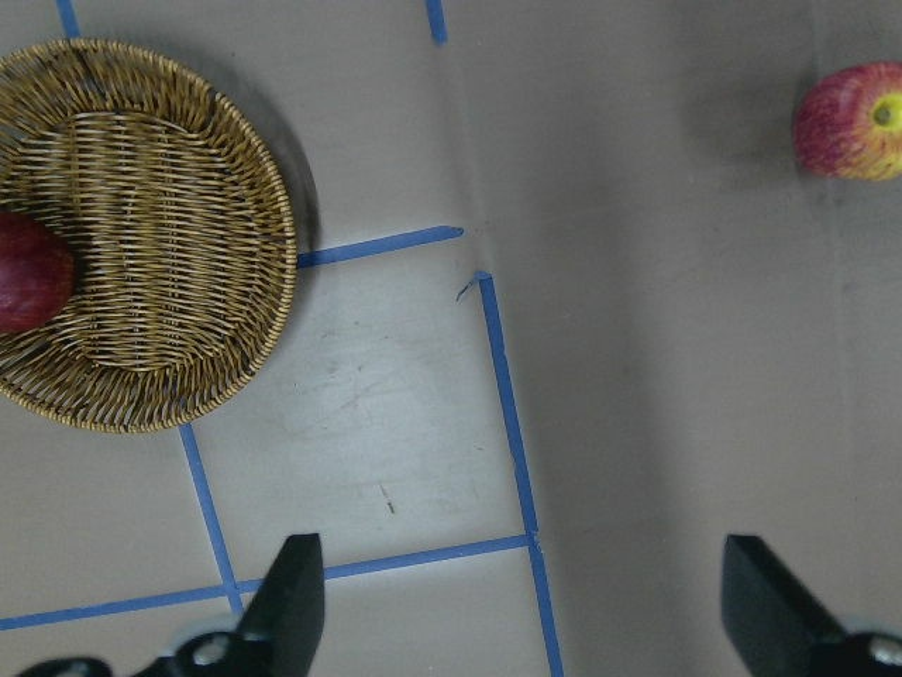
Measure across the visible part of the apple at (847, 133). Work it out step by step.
Actual size ≈ 6.1 cm
Edge pixels: (847, 69), (847, 177)
Size in pixels = 177 - 69 = 108 px
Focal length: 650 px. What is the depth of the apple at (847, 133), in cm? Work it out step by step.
Distance = focal length · actual size / size in pixels = 650 · 6.1 / 108 = 36.7 cm
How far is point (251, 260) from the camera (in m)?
0.462
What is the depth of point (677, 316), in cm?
46.1
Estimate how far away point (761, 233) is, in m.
0.445
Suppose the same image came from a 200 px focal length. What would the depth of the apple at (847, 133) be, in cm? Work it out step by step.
Distance = focal length · actual size / size in pixels = 200 · 6.1 / 108 = 11.3 cm
